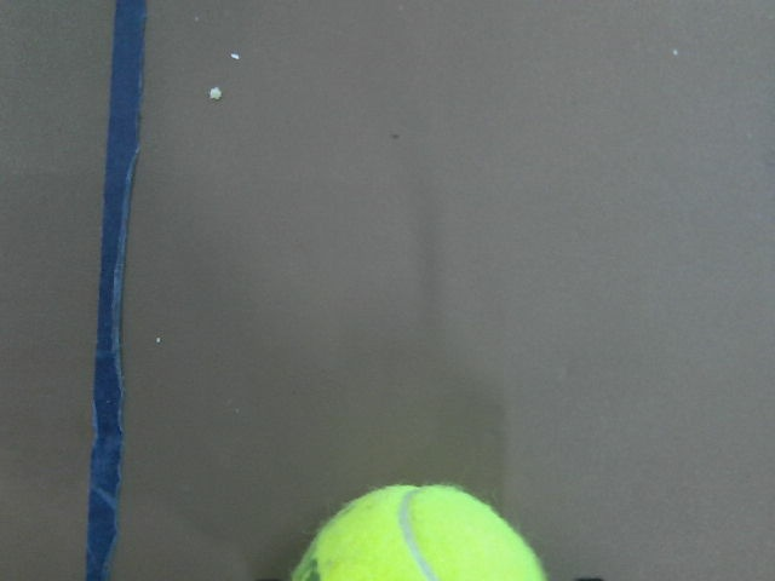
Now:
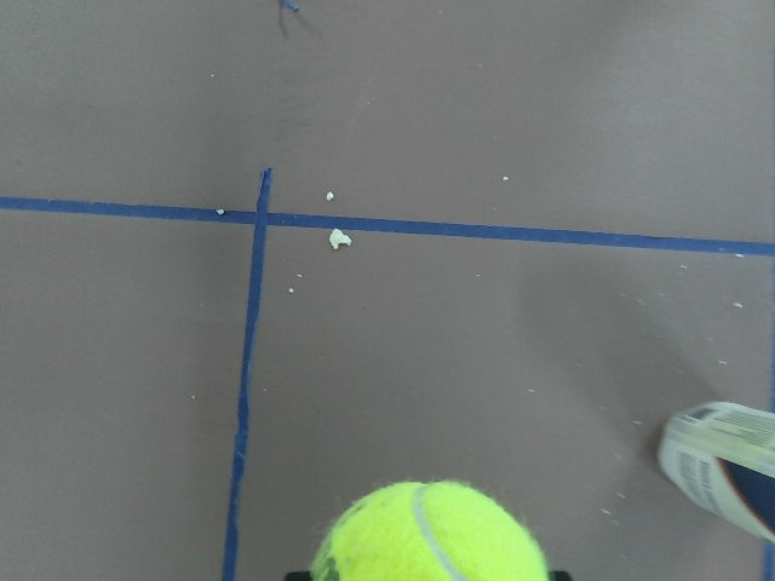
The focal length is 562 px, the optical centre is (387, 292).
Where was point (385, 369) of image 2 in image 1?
[452, 285]
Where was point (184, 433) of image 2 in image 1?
out of view
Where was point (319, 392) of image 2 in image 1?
[291, 343]
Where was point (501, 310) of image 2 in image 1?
[734, 136]
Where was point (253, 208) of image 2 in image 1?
out of view
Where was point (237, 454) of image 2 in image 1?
[100, 493]
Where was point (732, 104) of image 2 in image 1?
out of view
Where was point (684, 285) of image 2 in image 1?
out of view
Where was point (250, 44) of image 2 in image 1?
out of view
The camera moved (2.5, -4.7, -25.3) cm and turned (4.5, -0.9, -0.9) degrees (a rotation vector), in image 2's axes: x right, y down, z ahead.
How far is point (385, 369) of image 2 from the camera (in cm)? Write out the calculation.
Same point in image 1: (452, 285)
Lens distortion: small
Corrected for the turn = (452, 285) rotated by (-4.5, 0.9, 0.9) degrees = (461, 330)
Disparity in x = 461 - 385 = 76 px
Pixels from centre = 461 - 387 = 74 px
Depth = (focal length * move right - pixels from centre * move ahead) / disparity = (562 * 2.5 - 74 * (-25.3)) / 76 = (1405 - (-1872.2)) / 76 = 3277.2 / 76 = 43.1 cm
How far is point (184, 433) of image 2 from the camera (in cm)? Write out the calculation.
Same point in image 1: out of view, so can't triangulate
Depth ≈ 42.7 cm
